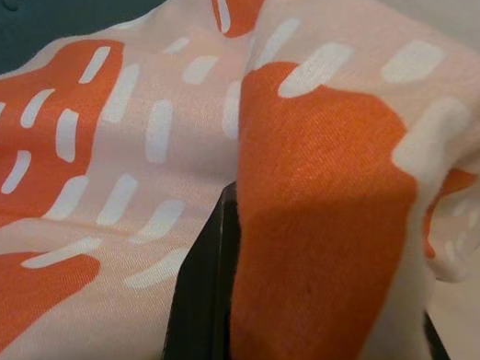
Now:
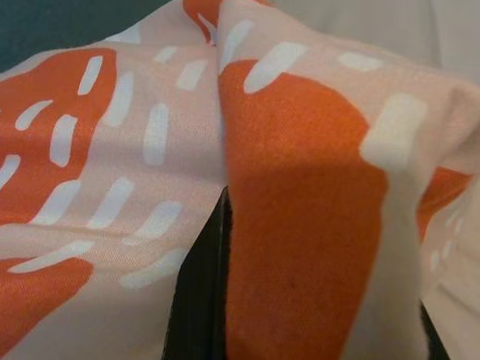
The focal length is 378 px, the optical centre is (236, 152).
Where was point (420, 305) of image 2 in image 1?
on the gripper
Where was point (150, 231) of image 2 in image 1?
moved
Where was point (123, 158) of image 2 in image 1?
moved
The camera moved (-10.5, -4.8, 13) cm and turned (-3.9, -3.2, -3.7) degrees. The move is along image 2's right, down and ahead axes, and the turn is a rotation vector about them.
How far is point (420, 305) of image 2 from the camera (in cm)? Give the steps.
Match in image 1: it moves with the camera, so can't triangulate
Estimated depth ~ 6.4 cm
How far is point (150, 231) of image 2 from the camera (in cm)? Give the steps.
Match in image 1: it moved, so can't triangulate
Estimated depth ~ 10.4 cm
